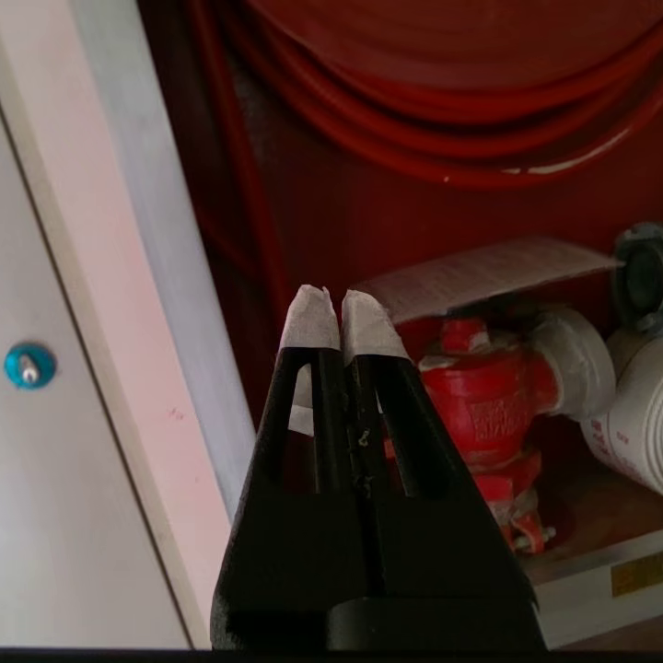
Q: How wide is the keyhole lock, for grasping purposes (inches)? Roughly is fine. Format: JSON
A: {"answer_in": 2}
Q: Quick one: depth of the keyhole lock (inches)? Roughly is fine. Format: JSON
A: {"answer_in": 24}
